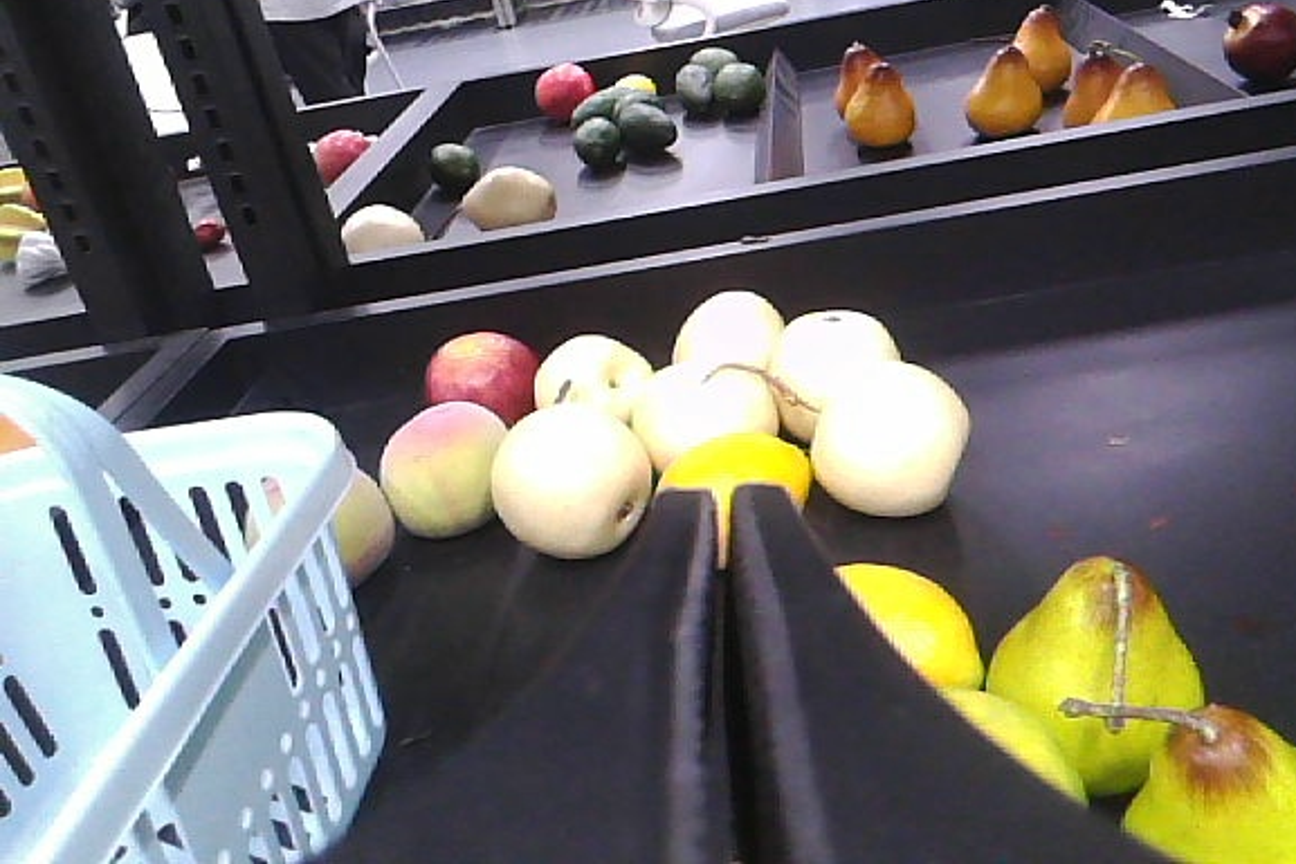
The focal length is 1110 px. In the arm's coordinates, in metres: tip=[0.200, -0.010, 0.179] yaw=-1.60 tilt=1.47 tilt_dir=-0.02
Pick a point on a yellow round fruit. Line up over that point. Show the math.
Yellow round fruit: pixel (922, 618)
Spot straight below the gripper: below the image
Offset right in the image ≈ 0.056 m
Offset up in the image ≈ 0.237 m
Image right, in the arm's axes = (cos(yaw), sin(yaw)) = (cos(-1.60), sin(-1.60)) = (-0.029, -1.000)
Image up, in the arm's axes = (-sin(yaw), cos(yaw)) = (1.000, -0.029)
Move = offset right × image right + offset up × image up = 0.056 × (-0.029, -1.000) + 0.237 × (1.000, -0.029) = (0.235, -0.063) m
New position = tip + move = (0.200, -0.010) + (0.235, -0.063) = (0.435, -0.073) m
Distance to move = √(0.235² + (-0.063)²) = 0.243 m
Already lined up (within 0.02 m)? 0.243 ≥ 0.02, so no
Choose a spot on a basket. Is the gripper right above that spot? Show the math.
Basket: pixel (192, 717)
Spot straight below the gripper: below the image
Offset right in the image ≈ -0.172 m
Offset up in the image ≈ 0.146 m
Image right, in the arm's axes = (cos(yaw), sin(yaw)) = (cos(-1.60), sin(-1.60)) = (-0.029, -1.000)
Image up, in the arm's axes = (-sin(yaw), cos(yaw)) = (1.000, -0.029)
Move = offset right × image right + offset up × image up = -0.172 × (-0.029, -1.000) + 0.146 × (1.000, -0.029) = (0.151, 0.168) m
New position = tip + move = (0.200, -0.010) + (0.151, 0.168) = (0.351, 0.158) m
Distance to move = √(0.151² + 0.168²) = 0.226 m
Lined up (within 0.02 m)? 0.226 ≥ 0.02, so no
